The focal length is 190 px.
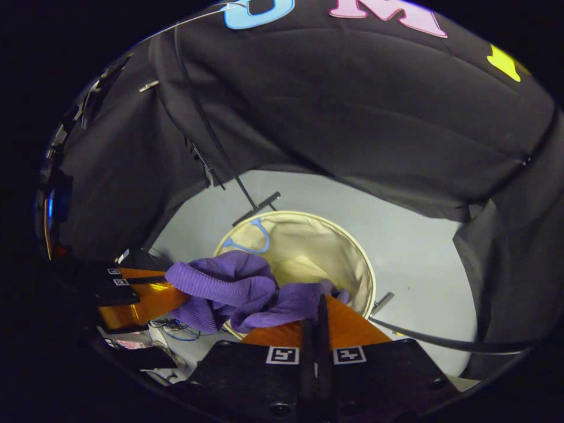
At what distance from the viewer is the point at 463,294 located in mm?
512

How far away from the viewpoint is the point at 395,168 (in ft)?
2.27

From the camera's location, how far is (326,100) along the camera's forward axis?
1.769 ft

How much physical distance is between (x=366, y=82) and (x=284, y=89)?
30.2 centimetres

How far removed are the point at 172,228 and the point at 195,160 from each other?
55.0 cm

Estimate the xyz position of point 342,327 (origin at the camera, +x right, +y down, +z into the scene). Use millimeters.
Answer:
(33, 80, 90)

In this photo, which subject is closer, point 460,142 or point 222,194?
point 460,142

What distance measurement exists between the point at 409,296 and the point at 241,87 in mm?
1269

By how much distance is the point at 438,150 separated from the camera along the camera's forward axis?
19.57 inches

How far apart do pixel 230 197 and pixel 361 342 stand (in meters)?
1.16

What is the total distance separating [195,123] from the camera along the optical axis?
34.35 inches

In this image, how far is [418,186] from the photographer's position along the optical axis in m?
0.72

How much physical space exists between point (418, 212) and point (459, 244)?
1.108 feet

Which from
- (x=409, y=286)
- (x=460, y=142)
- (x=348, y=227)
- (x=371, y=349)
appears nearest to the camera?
(x=371, y=349)

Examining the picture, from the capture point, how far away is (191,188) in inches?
49.62

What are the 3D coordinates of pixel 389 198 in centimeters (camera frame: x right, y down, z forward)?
(54.9, -7.8, 85.8)

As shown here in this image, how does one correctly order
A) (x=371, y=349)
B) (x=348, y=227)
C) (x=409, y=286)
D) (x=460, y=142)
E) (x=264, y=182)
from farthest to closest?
(x=264, y=182) > (x=348, y=227) > (x=409, y=286) > (x=460, y=142) > (x=371, y=349)

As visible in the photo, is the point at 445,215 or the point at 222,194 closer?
the point at 445,215

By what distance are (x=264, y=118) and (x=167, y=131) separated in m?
0.68

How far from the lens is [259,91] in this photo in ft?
2.03

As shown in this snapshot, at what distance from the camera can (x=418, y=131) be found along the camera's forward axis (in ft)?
1.58

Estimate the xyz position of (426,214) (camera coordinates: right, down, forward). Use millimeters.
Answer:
(755, 15, 784)

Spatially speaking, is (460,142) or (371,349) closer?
(371,349)
